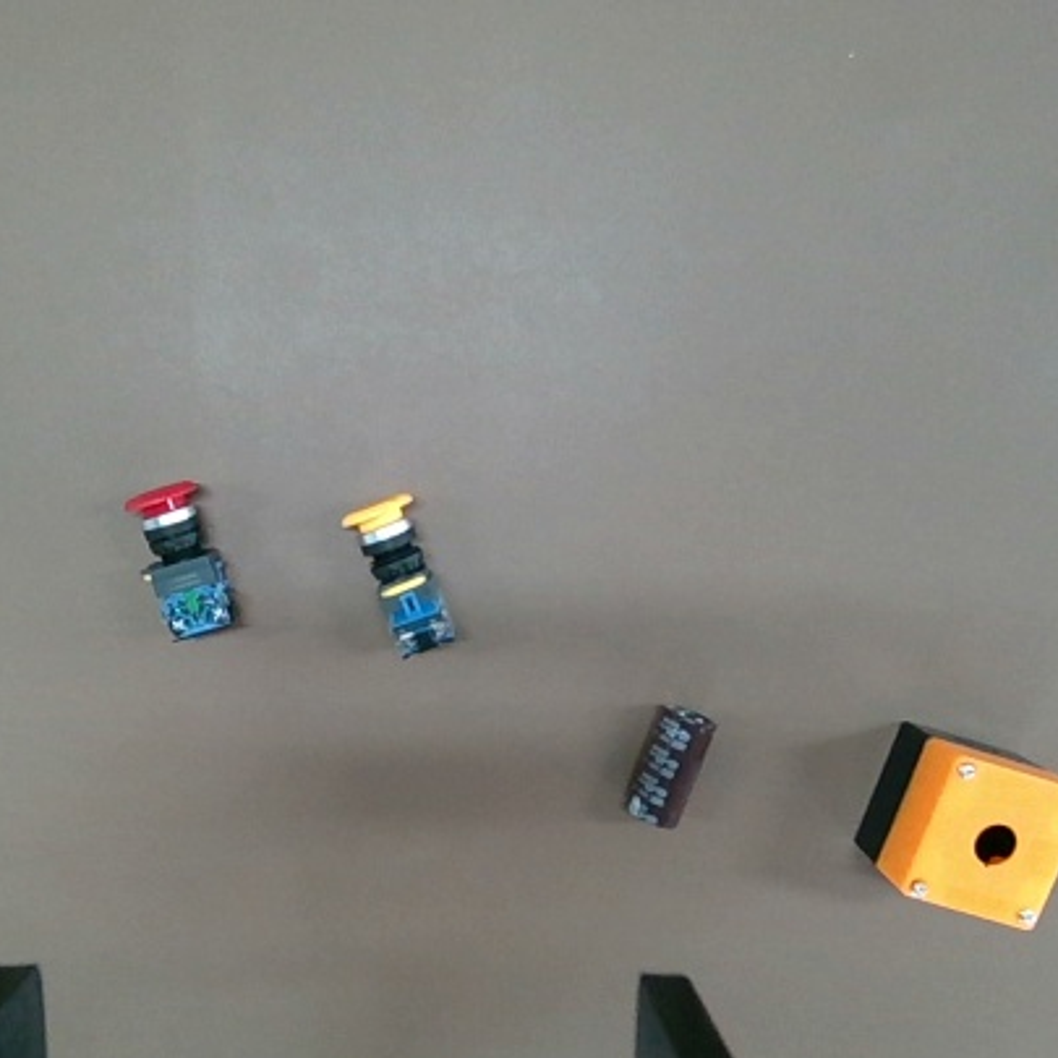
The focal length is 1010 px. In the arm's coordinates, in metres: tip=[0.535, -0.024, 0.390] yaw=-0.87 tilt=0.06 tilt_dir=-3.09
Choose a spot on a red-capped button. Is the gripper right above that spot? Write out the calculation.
Red-capped button: at (168, 497)
Spot straight below the gripper: (414, 631)
Gap right in the picture ~ -0.123 m
Gap up in the picture ~ 0.070 m
Picture right, in the arm's axes = (cos(yaw), sin(yaw)) = (cos(-0.87), sin(-0.87)) = (0.645, -0.764)
Picture up, in the arm's axes = (-sin(yaw), cos(yaw)) = (0.764, 0.645)
Move = gap right * picture right + gap up * picture up = -0.123 * (0.645, -0.764) + 0.070 * (0.764, 0.645) = (-0.026, 0.139) m
New position = tip + move = (0.535, -0.024) + (-0.026, 0.139) = (0.509, 0.115) m
Length of the move = sqrt((-0.026)**2 + 0.139**2) = 0.141 m
Lined up (within 0.02 m)? 0.141 >= 0.02, so no
